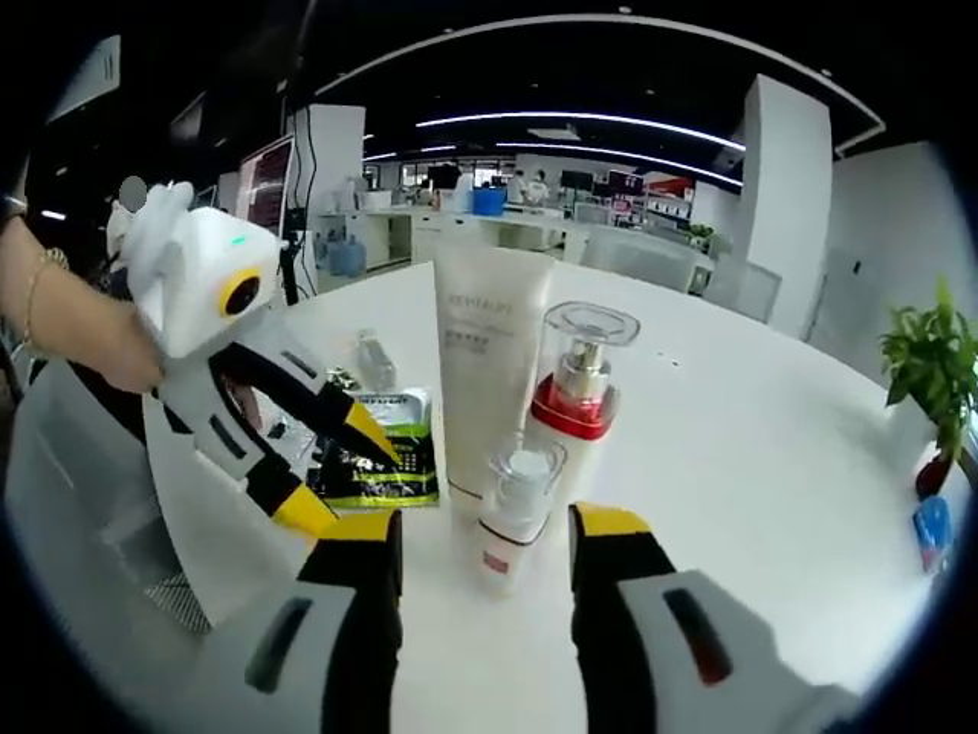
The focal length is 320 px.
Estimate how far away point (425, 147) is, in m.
4.676
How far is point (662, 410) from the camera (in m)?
0.346
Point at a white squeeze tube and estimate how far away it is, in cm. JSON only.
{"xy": [491, 289], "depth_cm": 14.3}
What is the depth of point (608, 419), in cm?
13.2
